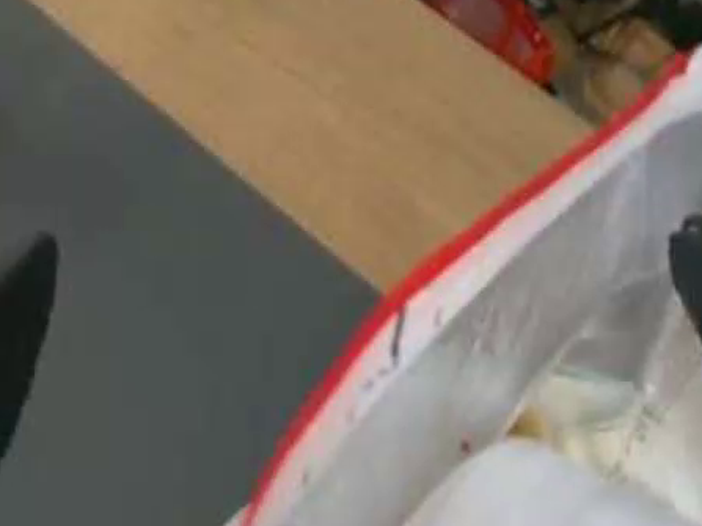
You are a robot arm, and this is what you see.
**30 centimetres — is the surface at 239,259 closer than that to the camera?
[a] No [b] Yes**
a

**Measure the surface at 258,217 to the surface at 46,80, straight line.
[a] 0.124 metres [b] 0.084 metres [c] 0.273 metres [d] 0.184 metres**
d

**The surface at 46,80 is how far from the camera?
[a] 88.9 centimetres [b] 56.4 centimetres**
b

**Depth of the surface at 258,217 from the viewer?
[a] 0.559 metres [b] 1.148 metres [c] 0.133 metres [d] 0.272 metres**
a

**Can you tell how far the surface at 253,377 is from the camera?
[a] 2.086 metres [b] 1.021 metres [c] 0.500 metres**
c

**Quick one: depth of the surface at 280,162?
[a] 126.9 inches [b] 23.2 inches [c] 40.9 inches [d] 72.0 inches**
b

